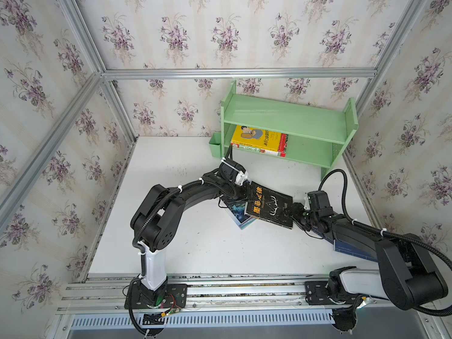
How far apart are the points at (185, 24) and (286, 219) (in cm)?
89.3
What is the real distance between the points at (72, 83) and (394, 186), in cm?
132.7
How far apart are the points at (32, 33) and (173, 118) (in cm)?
62.7
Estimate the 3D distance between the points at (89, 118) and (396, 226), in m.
1.338
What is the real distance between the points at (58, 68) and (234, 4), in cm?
67.0
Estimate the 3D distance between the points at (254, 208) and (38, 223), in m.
0.707
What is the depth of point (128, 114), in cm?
116.7
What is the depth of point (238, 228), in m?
0.905
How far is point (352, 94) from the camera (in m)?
1.095
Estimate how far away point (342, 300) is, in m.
0.686
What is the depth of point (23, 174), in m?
0.591
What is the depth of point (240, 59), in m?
0.984
